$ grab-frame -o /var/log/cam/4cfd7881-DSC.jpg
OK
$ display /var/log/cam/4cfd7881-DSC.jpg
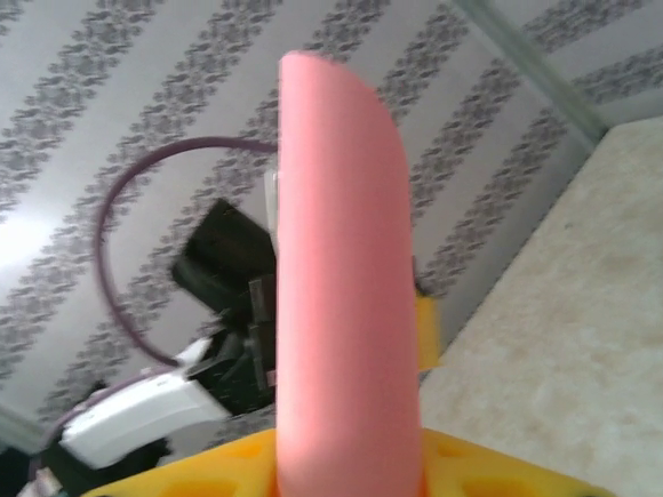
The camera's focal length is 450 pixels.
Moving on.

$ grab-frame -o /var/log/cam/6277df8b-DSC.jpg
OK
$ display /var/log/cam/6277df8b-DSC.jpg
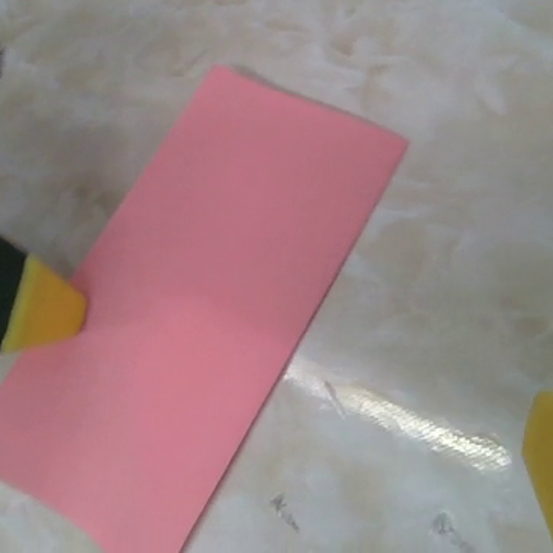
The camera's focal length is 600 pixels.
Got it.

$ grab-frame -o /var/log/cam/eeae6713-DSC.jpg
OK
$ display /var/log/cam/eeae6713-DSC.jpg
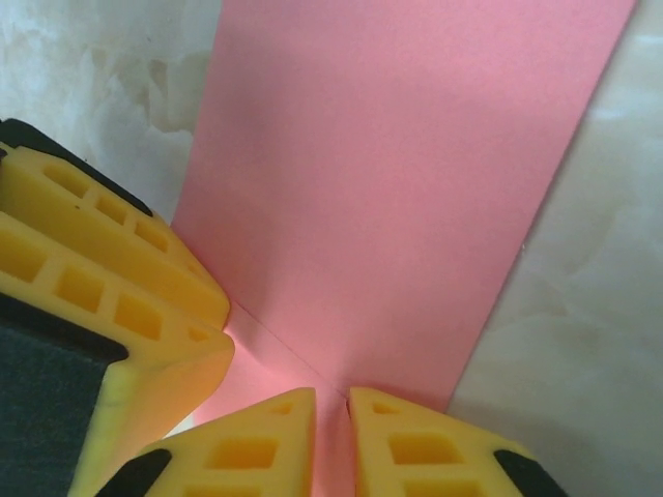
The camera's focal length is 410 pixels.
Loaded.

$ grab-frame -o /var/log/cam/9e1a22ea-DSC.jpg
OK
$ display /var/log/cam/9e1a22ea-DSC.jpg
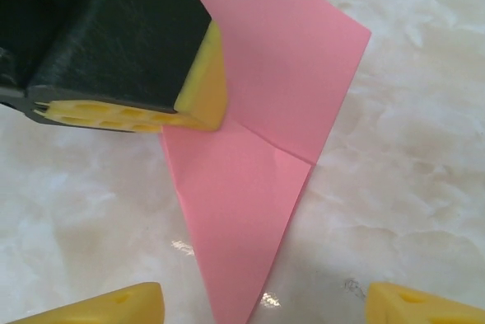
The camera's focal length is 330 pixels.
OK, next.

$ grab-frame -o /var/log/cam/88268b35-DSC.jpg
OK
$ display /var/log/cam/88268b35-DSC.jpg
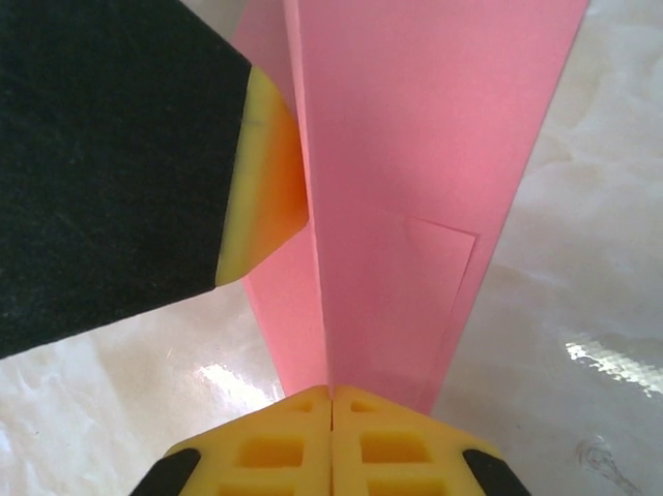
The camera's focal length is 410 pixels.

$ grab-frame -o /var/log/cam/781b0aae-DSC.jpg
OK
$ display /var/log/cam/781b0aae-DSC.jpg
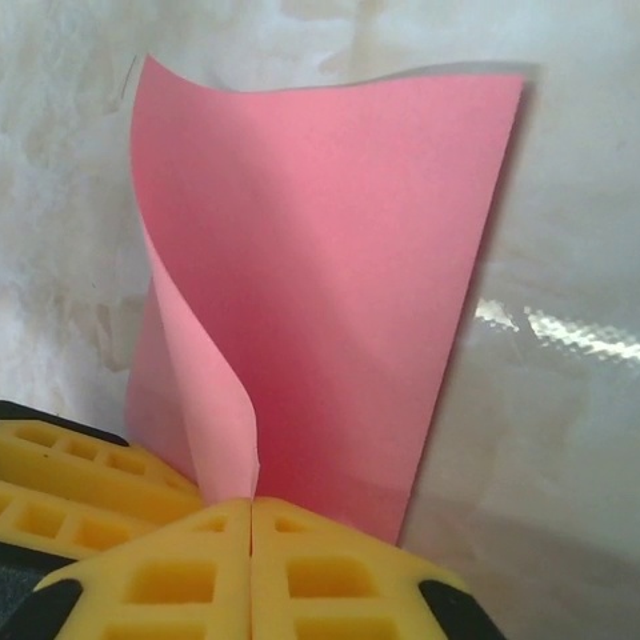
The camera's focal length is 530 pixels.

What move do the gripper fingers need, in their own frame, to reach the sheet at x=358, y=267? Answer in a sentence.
I can touch the sheet at x=358, y=267 with my fingertips by moving 2 centimetres to the right, 4 centimetres up and 3 centimetres forward.
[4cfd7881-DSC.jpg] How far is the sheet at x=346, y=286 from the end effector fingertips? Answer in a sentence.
The separation between the fingertips and the sheet at x=346, y=286 measures 4 centimetres.
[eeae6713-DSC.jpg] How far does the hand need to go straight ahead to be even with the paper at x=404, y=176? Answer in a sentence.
Measured along the approach axis, the fingertips are short of the paper at x=404, y=176 by 2 centimetres.
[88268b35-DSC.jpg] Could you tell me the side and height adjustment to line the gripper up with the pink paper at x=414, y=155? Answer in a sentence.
The horizontal and vertical correction to target the pink paper at x=414, y=155 is 2 centimetres to the right and 5 centimetres up.
